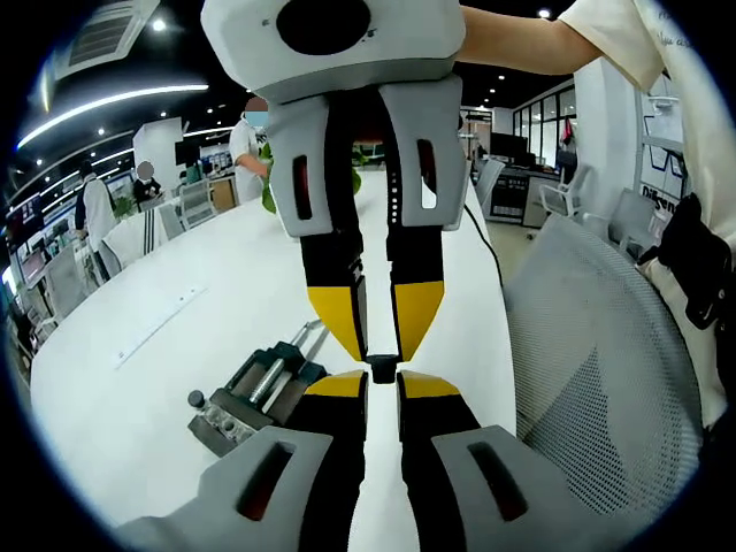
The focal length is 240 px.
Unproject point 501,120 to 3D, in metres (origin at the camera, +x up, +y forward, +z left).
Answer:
(3.917, 4.941, -3.318)

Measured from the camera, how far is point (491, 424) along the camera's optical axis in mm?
195

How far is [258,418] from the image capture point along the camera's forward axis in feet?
0.552

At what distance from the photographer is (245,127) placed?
1203 mm

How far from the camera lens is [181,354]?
274 millimetres

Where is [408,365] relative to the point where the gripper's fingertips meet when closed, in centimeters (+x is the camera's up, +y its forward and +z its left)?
(-5.7, 15.9, -3.5)

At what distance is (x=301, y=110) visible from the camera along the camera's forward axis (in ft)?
0.269

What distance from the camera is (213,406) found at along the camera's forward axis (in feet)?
0.529

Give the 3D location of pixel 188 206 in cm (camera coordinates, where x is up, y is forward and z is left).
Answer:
(68.3, 203.1, 207.1)

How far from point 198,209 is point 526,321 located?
9.939 feet

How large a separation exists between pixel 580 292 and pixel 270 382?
14.71 inches

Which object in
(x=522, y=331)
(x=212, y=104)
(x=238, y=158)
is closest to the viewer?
(x=522, y=331)

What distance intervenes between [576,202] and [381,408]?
104.21 inches

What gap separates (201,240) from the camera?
710mm

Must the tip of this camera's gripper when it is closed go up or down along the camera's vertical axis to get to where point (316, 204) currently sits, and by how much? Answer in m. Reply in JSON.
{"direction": "up", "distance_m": 0.085}

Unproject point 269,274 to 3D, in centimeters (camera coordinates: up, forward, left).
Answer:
(-1.2, 48.4, 22.6)

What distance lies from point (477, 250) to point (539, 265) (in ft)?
0.762

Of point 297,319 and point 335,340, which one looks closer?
point 335,340

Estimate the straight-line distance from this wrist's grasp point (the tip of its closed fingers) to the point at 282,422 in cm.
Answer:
13.6

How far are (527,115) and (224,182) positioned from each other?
7.022 m

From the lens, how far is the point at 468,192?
1073mm

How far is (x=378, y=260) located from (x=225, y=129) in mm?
6292

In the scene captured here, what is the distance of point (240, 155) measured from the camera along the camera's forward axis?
120.4cm

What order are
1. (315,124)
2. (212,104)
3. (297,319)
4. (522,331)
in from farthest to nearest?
(212,104) > (297,319) > (522,331) > (315,124)

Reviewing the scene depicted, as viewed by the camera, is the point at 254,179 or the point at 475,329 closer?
the point at 475,329

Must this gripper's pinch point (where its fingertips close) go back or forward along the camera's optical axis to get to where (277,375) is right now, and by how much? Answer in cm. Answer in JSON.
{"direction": "forward", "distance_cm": 10.9}
